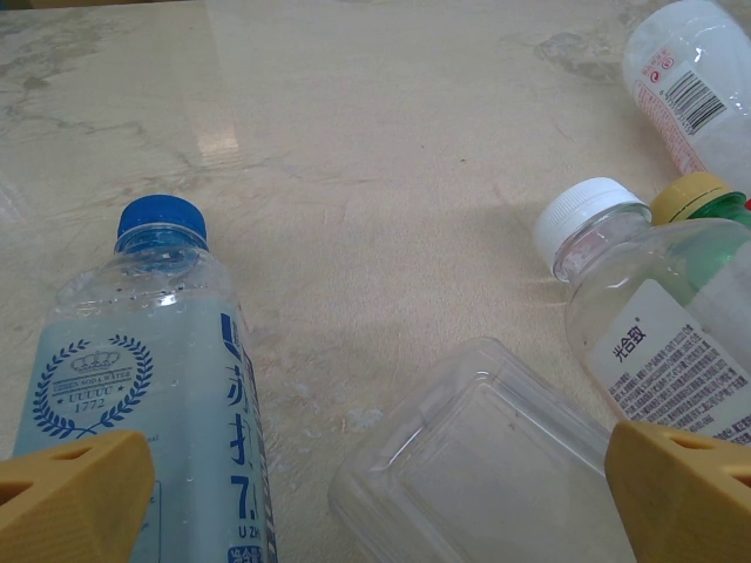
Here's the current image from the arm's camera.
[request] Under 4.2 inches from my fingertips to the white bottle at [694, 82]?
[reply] no
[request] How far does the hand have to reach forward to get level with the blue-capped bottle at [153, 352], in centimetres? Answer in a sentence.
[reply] Along the tool axis, the blue-capped bottle at [153, 352] sits beyond the tool tip by 2.9 centimetres.
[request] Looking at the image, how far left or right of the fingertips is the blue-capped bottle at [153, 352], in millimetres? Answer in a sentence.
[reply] The arm's lateral step to align the jaws with the blue-capped bottle at [153, 352] is 58 millimetres to the left.
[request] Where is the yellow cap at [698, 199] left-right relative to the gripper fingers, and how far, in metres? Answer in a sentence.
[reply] The left/right gap between the gripper fingers and the yellow cap at [698, 199] measures 0.128 metres to the right.
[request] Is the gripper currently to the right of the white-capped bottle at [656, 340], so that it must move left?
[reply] no
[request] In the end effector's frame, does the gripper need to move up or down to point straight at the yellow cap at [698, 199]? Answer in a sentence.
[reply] In the end effector's frame, pointing straight at the yellow cap at [698, 199] requires the gripper to move up.
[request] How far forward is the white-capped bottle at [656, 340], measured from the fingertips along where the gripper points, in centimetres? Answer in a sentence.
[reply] For the fingertips to be even with the white-capped bottle at [656, 340], the arm must advance 4.5 centimetres.
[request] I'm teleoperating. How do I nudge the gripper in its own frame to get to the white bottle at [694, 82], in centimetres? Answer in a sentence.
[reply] The hand-frame displacement from the fingertips to the white bottle at [694, 82] is 16.5 centimetres to the right, 6.0 centimetres up and 18.6 centimetres forward.
